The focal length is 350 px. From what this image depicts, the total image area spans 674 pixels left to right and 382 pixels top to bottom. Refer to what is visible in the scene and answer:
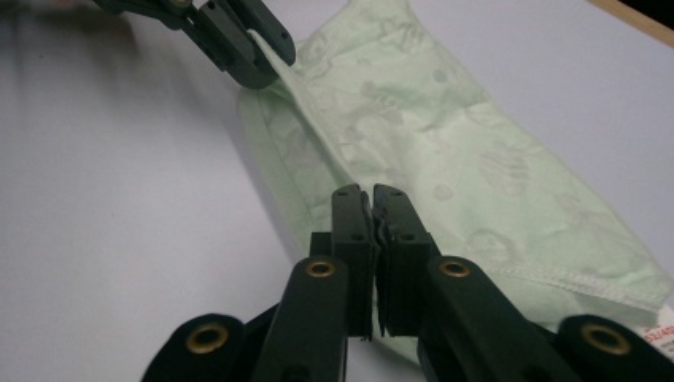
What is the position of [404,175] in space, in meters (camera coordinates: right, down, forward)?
(0.030, -0.007, 0.155)

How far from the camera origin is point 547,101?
0.719 feet

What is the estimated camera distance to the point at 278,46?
0.159 metres

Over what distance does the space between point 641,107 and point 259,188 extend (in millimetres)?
251

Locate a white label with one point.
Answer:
(660, 338)

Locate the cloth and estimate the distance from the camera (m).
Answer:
[445, 150], 0.170 m

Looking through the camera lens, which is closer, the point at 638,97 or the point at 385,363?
the point at 385,363

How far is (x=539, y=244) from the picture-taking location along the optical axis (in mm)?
130

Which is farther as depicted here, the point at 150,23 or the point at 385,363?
the point at 150,23

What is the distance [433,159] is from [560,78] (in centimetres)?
14.4

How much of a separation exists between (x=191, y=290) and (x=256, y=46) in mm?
106

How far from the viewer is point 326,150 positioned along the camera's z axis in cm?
14.7

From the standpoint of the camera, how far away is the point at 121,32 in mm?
214

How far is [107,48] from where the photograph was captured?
203 mm

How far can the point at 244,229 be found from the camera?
0.143m

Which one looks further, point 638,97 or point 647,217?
point 638,97

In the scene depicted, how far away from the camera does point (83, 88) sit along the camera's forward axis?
182 millimetres

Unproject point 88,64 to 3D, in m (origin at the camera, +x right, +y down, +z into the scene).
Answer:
(-0.140, -0.071, 0.194)

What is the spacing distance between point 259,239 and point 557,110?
0.197 m
